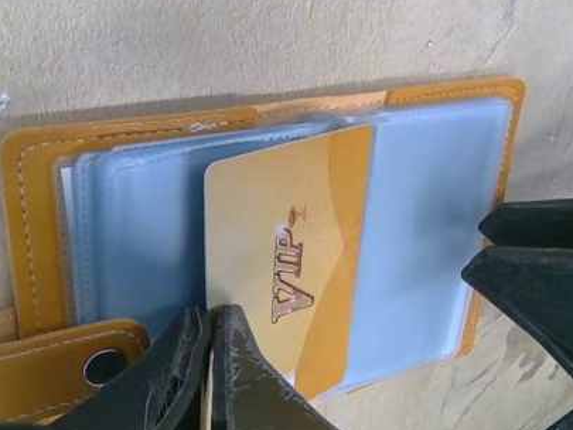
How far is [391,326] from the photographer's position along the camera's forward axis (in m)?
0.20

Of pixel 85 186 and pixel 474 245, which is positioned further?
pixel 474 245

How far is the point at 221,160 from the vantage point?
0.444 feet

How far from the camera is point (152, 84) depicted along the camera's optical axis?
0.13 meters

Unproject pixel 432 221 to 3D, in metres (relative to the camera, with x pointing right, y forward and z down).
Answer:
(0.045, 0.191, 0.002)

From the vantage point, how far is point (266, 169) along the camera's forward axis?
5.63 inches

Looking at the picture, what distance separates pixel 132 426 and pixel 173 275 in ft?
0.23

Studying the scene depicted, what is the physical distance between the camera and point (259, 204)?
0.14 metres

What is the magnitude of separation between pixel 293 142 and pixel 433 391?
0.15 m

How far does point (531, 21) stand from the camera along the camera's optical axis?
19.7cm

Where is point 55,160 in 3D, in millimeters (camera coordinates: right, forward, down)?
(-47, 122, -11)

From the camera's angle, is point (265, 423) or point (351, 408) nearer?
point (265, 423)

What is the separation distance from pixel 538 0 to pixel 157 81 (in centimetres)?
12.9

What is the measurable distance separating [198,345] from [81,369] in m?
0.04

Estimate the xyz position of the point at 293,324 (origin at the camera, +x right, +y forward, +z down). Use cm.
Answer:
(0.2, 16.9, 3.0)

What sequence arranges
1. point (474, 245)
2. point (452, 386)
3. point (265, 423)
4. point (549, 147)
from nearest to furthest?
1. point (265, 423)
2. point (474, 245)
3. point (549, 147)
4. point (452, 386)

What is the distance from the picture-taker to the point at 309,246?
6.35 inches

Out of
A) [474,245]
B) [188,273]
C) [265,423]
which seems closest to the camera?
[265,423]

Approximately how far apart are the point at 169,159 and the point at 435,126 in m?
0.08

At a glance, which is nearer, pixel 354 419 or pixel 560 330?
pixel 560 330

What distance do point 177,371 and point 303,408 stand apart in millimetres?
24

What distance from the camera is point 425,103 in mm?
178

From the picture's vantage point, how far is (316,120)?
157mm
